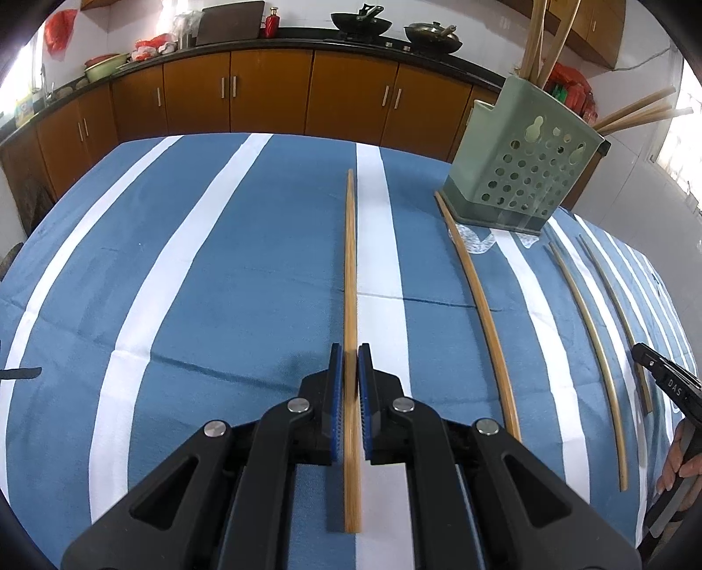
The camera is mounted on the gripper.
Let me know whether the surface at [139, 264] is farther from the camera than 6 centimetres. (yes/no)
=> yes
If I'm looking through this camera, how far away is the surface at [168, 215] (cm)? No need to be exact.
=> It's 18 centimetres away.
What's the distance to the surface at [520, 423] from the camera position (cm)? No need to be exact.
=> It's roughly 12 centimetres from the lens.
